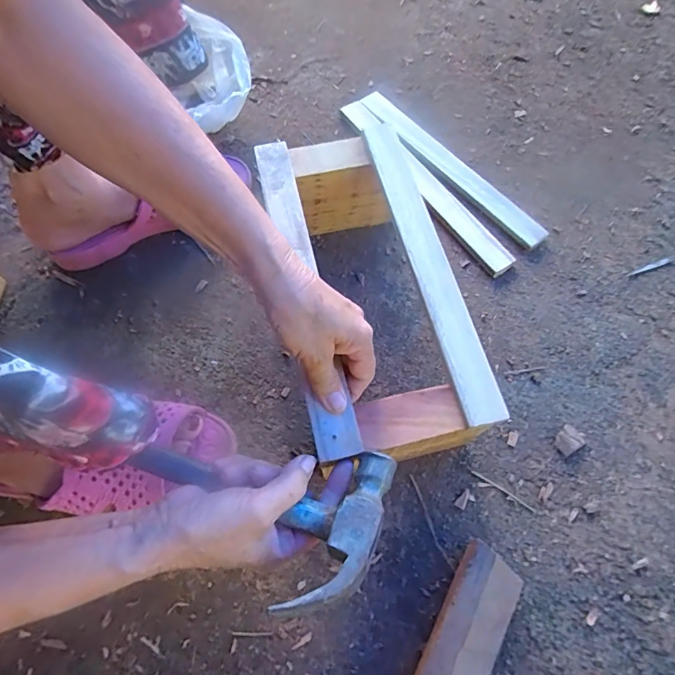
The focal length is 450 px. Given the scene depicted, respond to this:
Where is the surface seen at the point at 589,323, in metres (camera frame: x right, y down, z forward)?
(0.292, -0.016, 0.511)

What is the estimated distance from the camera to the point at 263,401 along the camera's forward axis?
479 millimetres

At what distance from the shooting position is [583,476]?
444mm

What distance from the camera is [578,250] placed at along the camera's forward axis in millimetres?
550

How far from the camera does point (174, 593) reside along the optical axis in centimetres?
40.9

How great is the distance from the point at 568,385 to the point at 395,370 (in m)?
0.188

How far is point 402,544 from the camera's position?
0.420 metres

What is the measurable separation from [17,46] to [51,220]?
0.265 metres

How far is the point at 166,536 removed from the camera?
0.286m

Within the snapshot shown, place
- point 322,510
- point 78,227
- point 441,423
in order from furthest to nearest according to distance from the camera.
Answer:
point 78,227
point 441,423
point 322,510

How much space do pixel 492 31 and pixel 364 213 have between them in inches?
18.44

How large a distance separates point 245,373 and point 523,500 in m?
0.311

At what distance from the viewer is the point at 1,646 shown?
0.401 meters

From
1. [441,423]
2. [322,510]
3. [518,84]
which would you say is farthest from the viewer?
[518,84]

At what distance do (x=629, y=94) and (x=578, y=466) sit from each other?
0.585m

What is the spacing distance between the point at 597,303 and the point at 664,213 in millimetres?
178

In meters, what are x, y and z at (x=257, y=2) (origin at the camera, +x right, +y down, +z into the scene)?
(-0.137, -0.579, 0.780)

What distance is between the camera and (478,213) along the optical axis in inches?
22.48

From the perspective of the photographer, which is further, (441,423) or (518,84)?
(518,84)

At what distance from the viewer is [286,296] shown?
301 millimetres

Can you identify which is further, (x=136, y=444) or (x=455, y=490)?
(x=455, y=490)

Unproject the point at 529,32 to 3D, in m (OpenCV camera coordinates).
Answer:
(0.325, -0.515, 0.745)
